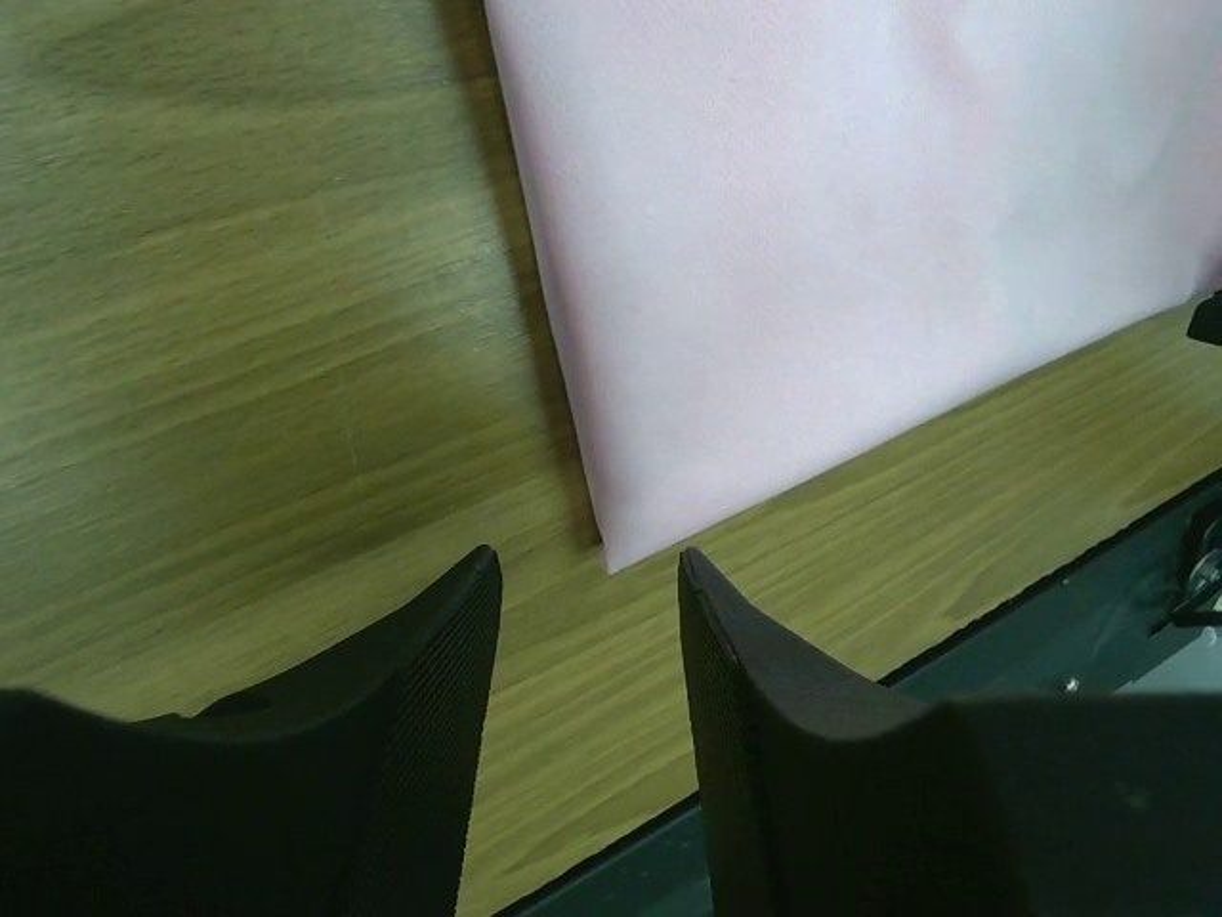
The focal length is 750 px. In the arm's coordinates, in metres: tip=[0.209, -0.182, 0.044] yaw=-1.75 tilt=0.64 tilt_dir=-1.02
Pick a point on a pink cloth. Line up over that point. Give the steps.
Pink cloth: at (821, 218)
Spot straight below the gripper: (520, 492)
Offset right in the image ≈ 0.080 m
Offset up in the image ≈ 0.055 m
Image right, in the arm's axes = (cos(yaw), sin(yaw)) = (cos(-1.75), sin(-1.75)) = (-0.178, -0.984)
Image up, in the arm's axes = (-sin(yaw), cos(yaw)) = (0.984, -0.178)
Move = offset right · image right + offset up · image up = 0.080 · (-0.178, -0.984) + 0.055 · (0.984, -0.178) = (0.040, -0.089) m
Goal = tip + move = (0.209, -0.182) + (0.040, -0.089) = (0.249, -0.271) m
Length of the move = √(0.040² + (-0.089)²) = 0.098 m
Lined up already (within 0.02 m)? 0.098 ≥ 0.02, so no
